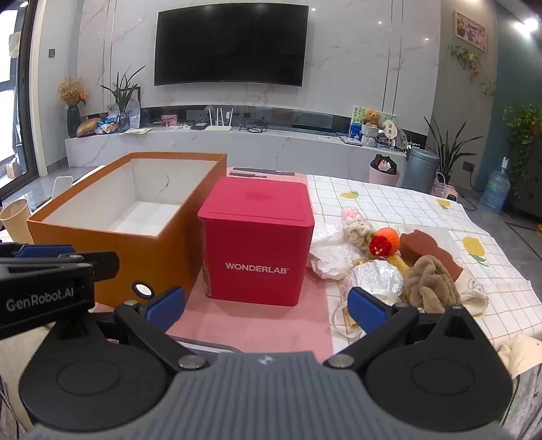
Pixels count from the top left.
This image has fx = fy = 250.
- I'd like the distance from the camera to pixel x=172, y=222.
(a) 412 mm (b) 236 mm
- (b)
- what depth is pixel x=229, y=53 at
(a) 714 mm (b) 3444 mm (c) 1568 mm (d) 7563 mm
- (c)
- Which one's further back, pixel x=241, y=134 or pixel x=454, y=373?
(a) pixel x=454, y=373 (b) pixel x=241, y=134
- (b)
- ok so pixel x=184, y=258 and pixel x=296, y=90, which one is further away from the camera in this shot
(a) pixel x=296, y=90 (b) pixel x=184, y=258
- (a)
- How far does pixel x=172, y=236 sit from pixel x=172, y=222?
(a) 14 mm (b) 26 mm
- (a)
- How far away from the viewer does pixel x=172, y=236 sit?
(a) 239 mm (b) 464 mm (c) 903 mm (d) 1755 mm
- (a)
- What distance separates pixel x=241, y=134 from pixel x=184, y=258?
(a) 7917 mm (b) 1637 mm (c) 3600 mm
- (b)
